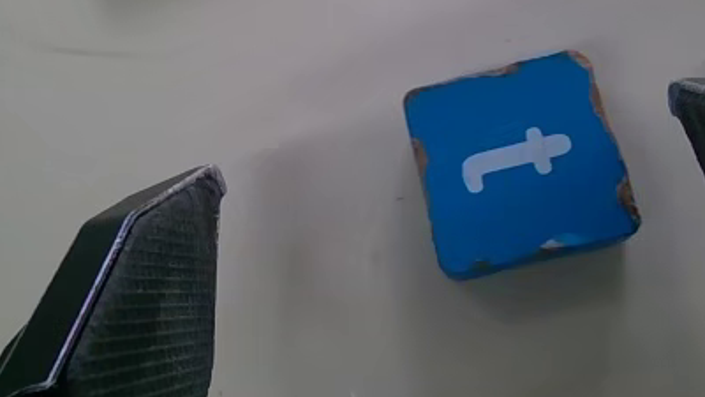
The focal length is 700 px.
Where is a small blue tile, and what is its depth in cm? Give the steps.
Position in the image: (522, 172)
Edge pixels: (423, 187), (615, 141)
Apparent span = √((615 − 423)² + (187 − 141)²) = 197 px
Actual span ≈ 2.9 cm
Distance = focal length × actual span / apparent span = 700 × 2.9 / 197 = 10.3 cm
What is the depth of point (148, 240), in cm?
7.9
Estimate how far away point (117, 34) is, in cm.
13.8
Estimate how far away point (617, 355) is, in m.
0.103
